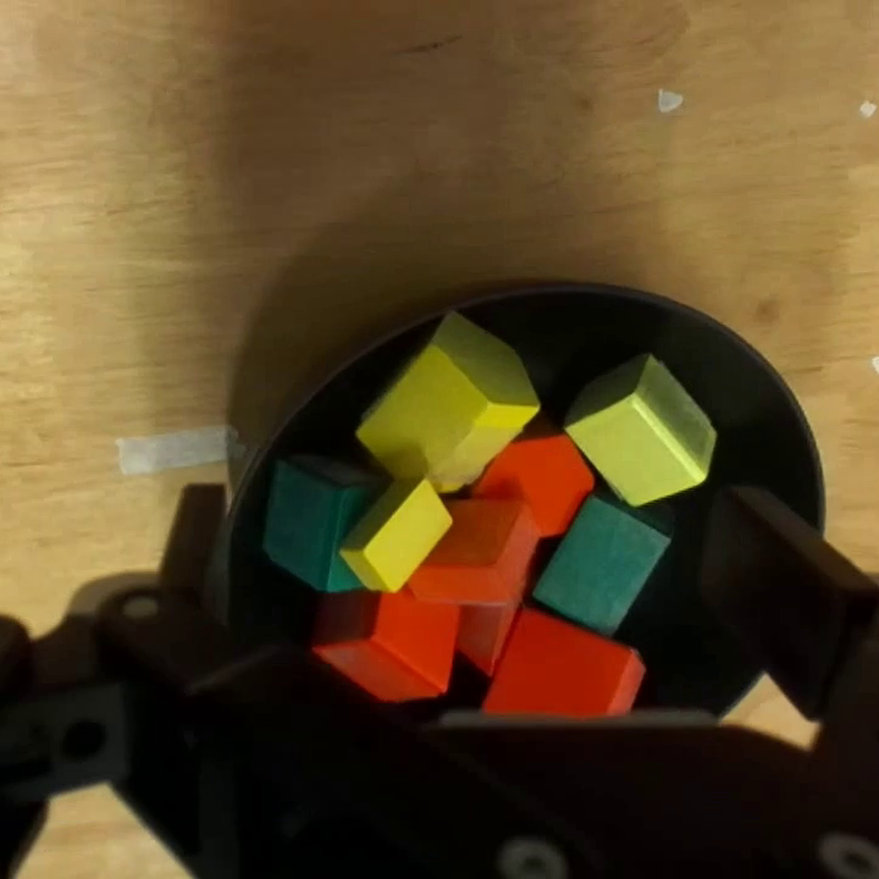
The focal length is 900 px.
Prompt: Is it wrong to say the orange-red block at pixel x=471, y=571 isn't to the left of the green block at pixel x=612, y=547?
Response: yes

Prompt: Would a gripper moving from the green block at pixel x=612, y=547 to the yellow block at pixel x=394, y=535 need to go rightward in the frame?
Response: no

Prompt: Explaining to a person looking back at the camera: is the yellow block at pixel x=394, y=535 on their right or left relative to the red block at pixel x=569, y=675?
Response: right

